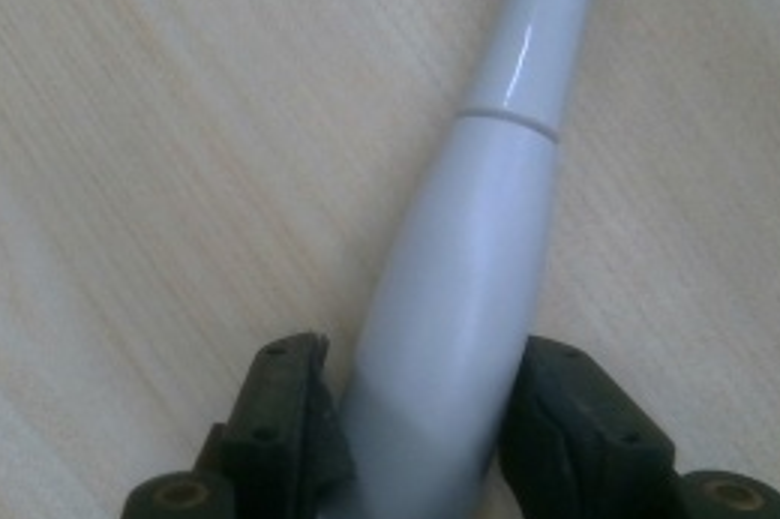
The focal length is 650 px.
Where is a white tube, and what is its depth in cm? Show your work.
Location: (457, 295)
Edges: (368, 324), (514, 368)
Apparent size = sqrt((514 - 368)^2 + (368 - 324)^2) = 152 px
Real size ≈ 2.1 cm
Depth = focal length * real size / apparent size = 650 * 2.1 / 152 = 9.0 cm
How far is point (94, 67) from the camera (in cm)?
11.1
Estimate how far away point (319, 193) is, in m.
0.112
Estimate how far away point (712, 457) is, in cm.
11.6
